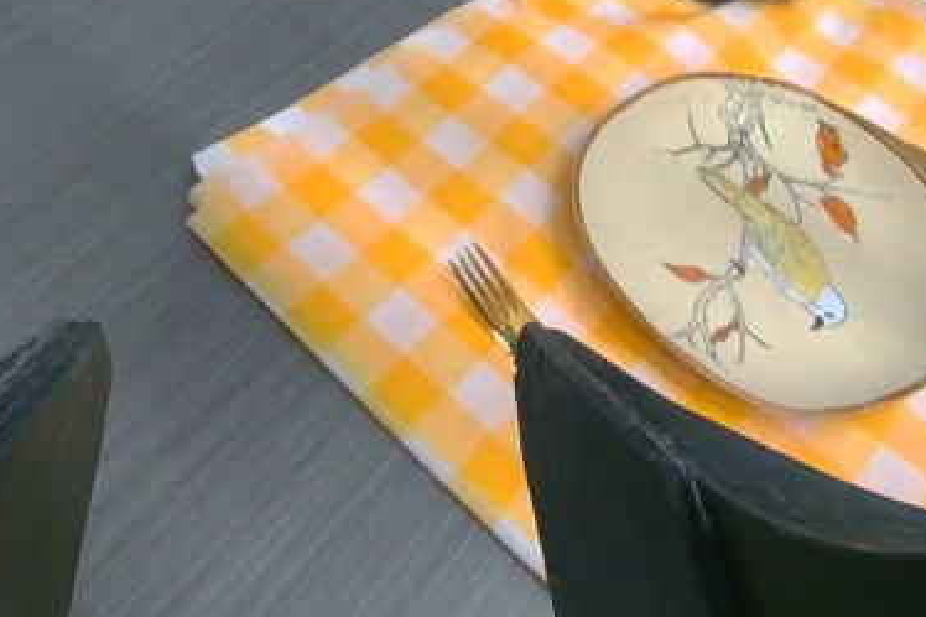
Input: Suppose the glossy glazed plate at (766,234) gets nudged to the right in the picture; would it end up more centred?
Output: no
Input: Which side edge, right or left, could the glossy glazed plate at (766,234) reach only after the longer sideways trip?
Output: left
